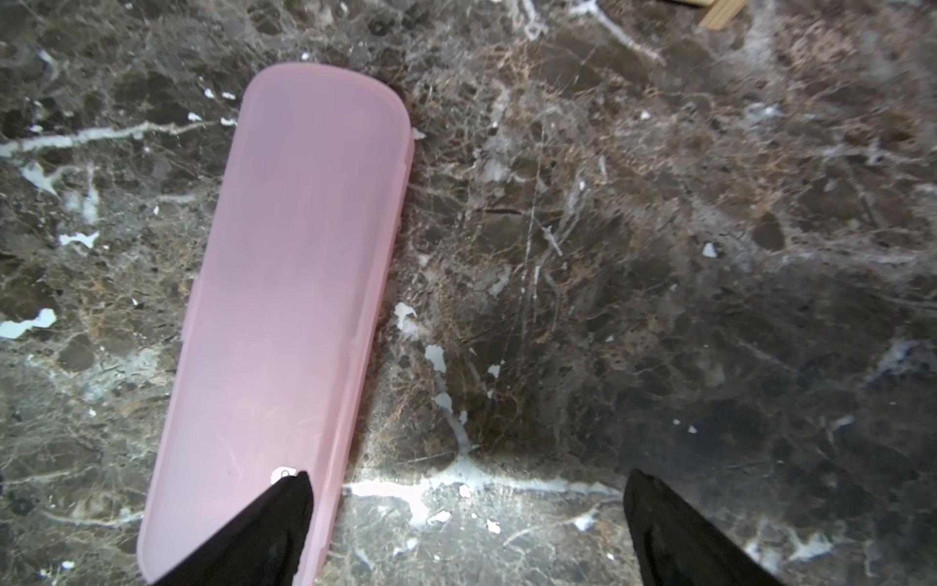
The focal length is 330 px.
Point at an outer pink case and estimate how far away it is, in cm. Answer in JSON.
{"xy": [284, 302], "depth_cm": 15.5}
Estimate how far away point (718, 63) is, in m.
0.16
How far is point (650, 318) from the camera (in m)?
0.15
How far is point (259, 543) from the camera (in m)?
0.07
